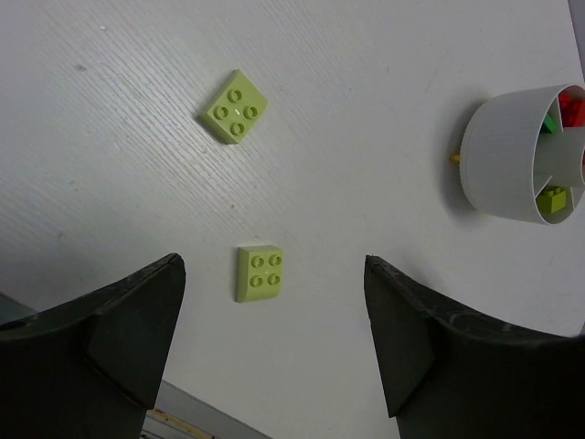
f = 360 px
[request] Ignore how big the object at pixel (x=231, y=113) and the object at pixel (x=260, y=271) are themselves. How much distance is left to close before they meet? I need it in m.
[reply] 0.080 metres
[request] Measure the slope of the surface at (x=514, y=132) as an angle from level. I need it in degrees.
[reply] 88 deg
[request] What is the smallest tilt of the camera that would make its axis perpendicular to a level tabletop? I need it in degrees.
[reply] 34 deg
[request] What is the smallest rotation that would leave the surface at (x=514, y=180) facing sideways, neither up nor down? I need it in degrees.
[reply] 0 deg
